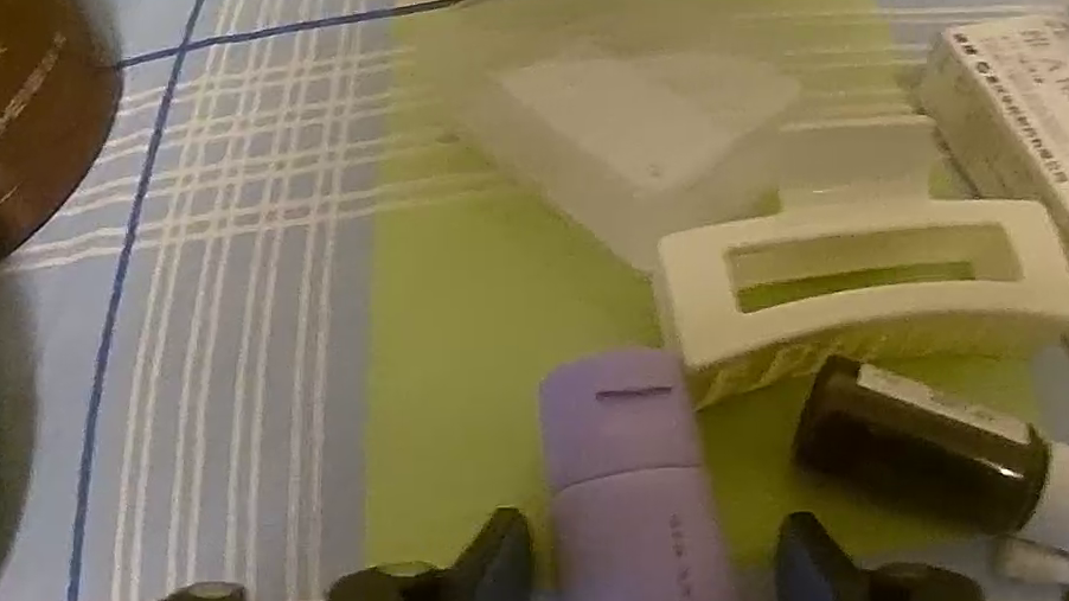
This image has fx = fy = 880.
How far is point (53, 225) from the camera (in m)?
0.209
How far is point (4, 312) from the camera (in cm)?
19.5
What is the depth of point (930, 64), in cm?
21.7
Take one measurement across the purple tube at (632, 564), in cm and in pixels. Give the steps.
True size ~ 2.7 cm
Edges: (557, 571), (728, 556)
Size in the image = sqrt((728 - 557)**2 + (571 - 556)**2) = 172 px
